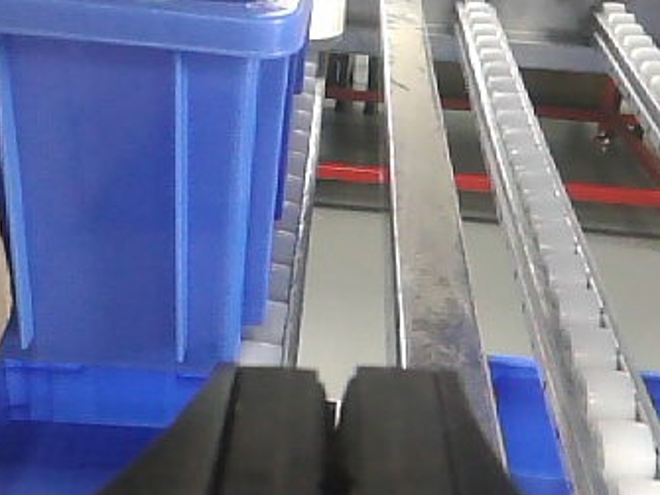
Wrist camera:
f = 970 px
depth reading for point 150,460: 9 cm
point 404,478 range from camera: 9 cm
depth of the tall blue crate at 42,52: 33 cm
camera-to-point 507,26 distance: 92 cm
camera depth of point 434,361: 43 cm
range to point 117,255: 39 cm
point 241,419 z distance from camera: 11 cm
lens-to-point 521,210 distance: 68 cm
